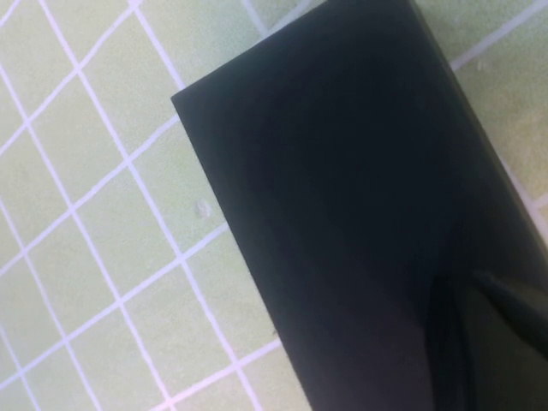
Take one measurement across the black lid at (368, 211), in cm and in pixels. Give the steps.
True size ≈ 7.1 cm
Opposite edges: (250, 270), (492, 150)
Apparent size = sqrt((492 - 250)^2 + (270 - 150)^2) = 270 px
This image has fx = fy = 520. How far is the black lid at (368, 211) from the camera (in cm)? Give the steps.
Distance from the camera = focal length * true size / apparent size = 520 * 7.1 / 270 = 13.7 cm
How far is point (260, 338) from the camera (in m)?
0.196
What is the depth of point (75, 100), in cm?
22.8
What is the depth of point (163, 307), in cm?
21.6
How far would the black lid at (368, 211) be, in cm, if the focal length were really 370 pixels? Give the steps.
Distance from the camera = focal length * true size / apparent size = 370 * 7.1 / 270 = 9.7 cm
